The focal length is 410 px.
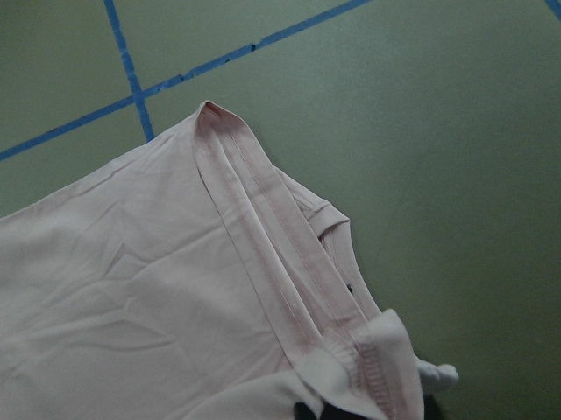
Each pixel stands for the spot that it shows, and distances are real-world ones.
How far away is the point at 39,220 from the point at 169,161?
0.444 feet

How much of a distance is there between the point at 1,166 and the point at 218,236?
0.247 m

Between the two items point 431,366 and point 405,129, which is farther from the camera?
point 405,129

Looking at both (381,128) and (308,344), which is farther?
(381,128)

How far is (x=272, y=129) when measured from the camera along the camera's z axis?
374 millimetres

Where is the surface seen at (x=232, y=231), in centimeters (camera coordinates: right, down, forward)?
(-4.2, 2.0, 34.8)

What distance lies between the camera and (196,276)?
0.342 metres

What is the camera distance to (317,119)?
36.9 cm

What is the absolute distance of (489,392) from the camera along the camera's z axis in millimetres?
284

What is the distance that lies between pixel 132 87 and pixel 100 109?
0.039m

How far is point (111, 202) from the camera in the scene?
376 mm

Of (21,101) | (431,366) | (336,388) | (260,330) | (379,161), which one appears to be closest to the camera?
(336,388)

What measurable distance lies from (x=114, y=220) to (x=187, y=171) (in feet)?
0.262

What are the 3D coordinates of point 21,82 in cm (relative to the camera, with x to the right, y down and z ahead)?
(-28.3, -13.7, 43.9)

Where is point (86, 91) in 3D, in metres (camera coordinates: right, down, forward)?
(-0.202, -0.122, 0.420)

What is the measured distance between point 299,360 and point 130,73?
1.071 feet

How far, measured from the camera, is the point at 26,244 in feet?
1.232

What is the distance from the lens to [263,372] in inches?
12.13

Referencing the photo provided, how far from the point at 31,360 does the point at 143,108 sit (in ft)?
0.812

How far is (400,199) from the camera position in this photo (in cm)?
33.5

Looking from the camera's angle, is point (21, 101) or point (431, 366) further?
point (21, 101)

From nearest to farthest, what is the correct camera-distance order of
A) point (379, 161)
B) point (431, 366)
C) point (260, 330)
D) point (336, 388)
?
1. point (336, 388)
2. point (431, 366)
3. point (260, 330)
4. point (379, 161)

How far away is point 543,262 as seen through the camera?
303 millimetres
